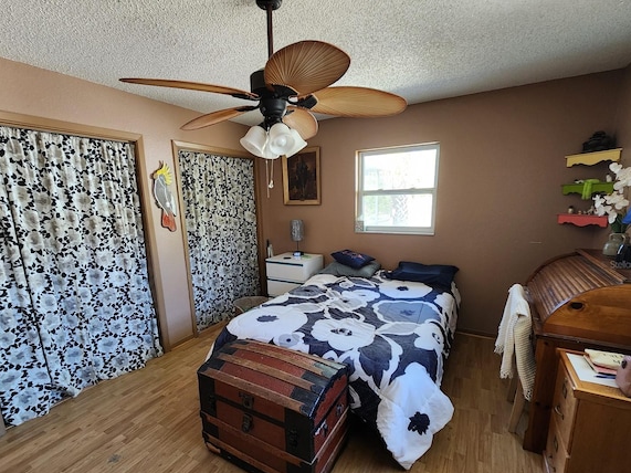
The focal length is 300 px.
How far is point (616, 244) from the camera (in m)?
1.780
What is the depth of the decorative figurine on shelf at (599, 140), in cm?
235.9
